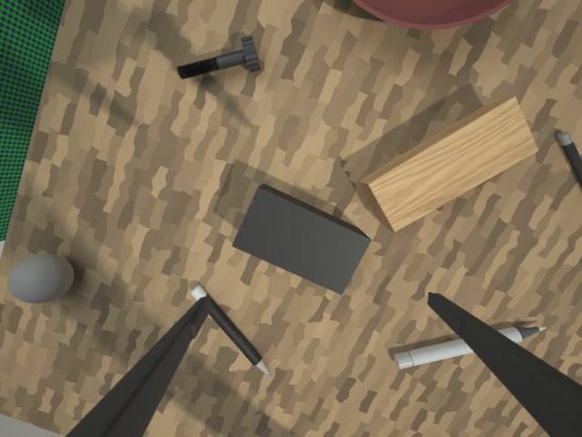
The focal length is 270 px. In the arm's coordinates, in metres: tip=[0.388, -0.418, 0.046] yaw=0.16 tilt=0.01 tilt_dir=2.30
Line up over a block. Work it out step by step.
Block: pixel (301, 238)
Where the gripper would land: (305, 229)
Error right in the picture: about -0.002 m
Error up in the picture: about -0.007 m
Picture right, in the arm's axes = (cos(yaw), sin(yaw)) = (cos(0.16), sin(0.16)) = (0.987, 0.159)
Picture up, in the arm's axes = (-sin(yaw), cos(yaw)) = (-0.159, 0.987)
Move = error right * picture right + error up * picture up = -0.002 * (0.987, 0.159) + (-0.007) * (-0.159, 0.987) = (-0.001, -0.007) m
Target = tip + move = (0.388, -0.418) + (-0.001, -0.007) = (0.387, -0.425) m
Distance to move = sqrt((-0.001)^2 + (-0.007)^2) = 0.007 m
Lined up to begin with (within 0.02 m)? 0.007 < 0.02, so yes
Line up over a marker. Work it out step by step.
Marker: pixel (232, 331)
Where the gripper would land: (305, 229)
Error right in the picture: about -0.068 m
Error up in the picture: about -0.107 m
Picture right, in the arm's axes = (cos(yaw), sin(yaw)) = (cos(0.16), sin(0.16)) = (0.987, 0.159)
Picture up, in the arm's axes = (-sin(yaw), cos(yaw)) = (-0.159, 0.987)
Move = error right * picture right + error up * picture up = -0.068 * (0.987, 0.159) + (-0.107) * (-0.159, 0.987) = (-0.050, -0.116) m
Target = tip + move = (0.388, -0.418) + (-0.050, -0.116) = (0.338, -0.534) m
Distance to move = sqrt((-0.050)^2 + (-0.116)^2) = 0.126 m
Lined up to begin with (within 0.02 m)? 0.126 >= 0.02, so no
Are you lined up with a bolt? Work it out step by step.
Bolt: pixel (224, 61)
Where the gripper would land: (305, 229)
Error right in the picture: about -0.060 m
Error up in the picture: about 0.128 m
Picture right, in the arm's axes = (cos(yaw), sin(yaw)) = (cos(0.16), sin(0.16)) = (0.987, 0.159)
Picture up, in the arm's axes = (-sin(yaw), cos(yaw)) = (-0.159, 0.987)
Move = error right * picture right + error up * picture up = -0.060 * (0.987, 0.159) + 0.128 * (-0.159, 0.987) = (-0.080, 0.117) m
Target = tip + move = (0.388, -0.418) + (-0.080, 0.117) = (0.308, -0.301) m
Distance to move = sqrt((-0.080)^2 + 0.117^2) = 0.142 m
Lined up (within 0.02 m)? 0.142 >= 0.02, so no
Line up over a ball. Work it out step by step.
Ball: pixel (40, 279)
Where the gripper would land: (305, 229)
Error right in the picture: about -0.216 m
Error up in the picture: about -0.039 m
Picture right, in the arm's axes = (cos(yaw), sin(yaw)) = (cos(0.16), sin(0.16)) = (0.987, 0.159)
Picture up, in the arm's axes = (-sin(yaw), cos(yaw)) = (-0.159, 0.987)
Move = error right * picture right + error up * picture up = -0.216 * (0.987, 0.159) + (-0.039) * (-0.159, 0.987) = (-0.207, -0.073) m
Target = tip + move = (0.388, -0.418) + (-0.207, -0.073) = (0.181, -0.491) m
Distance to move = sqrt((-0.207)^2 + (-0.073)^2) = 0.219 m
Lined up to begin with (within 0.02 m)? 0.219 >= 0.02, so no
